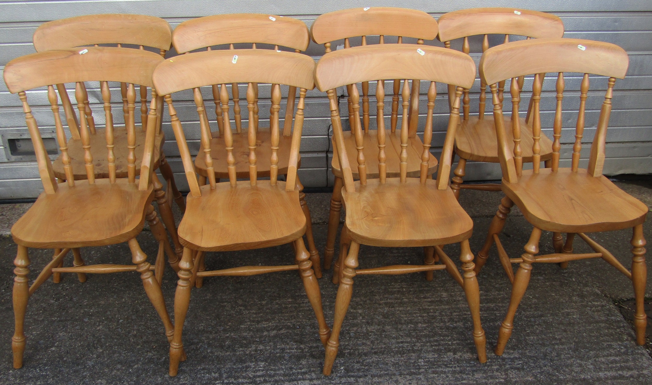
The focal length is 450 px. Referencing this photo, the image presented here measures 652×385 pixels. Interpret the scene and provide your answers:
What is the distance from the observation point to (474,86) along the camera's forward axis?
280 cm

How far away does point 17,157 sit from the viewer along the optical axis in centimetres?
292

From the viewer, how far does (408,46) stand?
1.76m

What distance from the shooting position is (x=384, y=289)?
2250 mm

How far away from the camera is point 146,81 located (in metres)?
1.82

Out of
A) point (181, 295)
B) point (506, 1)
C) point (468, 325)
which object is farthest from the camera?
point (506, 1)

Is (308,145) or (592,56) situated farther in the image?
(308,145)

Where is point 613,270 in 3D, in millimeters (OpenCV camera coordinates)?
(1511, 409, 2355)

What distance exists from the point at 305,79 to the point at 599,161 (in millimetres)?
1344

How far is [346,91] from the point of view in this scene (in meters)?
2.75

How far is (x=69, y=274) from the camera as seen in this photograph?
7.84ft

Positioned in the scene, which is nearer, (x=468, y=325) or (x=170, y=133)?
(x=468, y=325)

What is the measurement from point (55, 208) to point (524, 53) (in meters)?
2.01

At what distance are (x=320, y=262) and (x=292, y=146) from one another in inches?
34.6

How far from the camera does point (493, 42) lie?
267 cm

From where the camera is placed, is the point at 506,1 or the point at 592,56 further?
the point at 506,1

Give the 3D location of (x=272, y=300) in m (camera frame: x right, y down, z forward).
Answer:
(-0.26, 0.53, 2.19)

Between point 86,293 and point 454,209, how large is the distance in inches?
72.2

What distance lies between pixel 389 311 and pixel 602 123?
1260 millimetres

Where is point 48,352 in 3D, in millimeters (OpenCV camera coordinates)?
(-1191, 686, 1919)

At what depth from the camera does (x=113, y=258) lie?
2523mm

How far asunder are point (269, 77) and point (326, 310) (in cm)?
110

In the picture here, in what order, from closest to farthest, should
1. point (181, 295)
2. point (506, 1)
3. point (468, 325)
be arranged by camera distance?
point (181, 295), point (468, 325), point (506, 1)
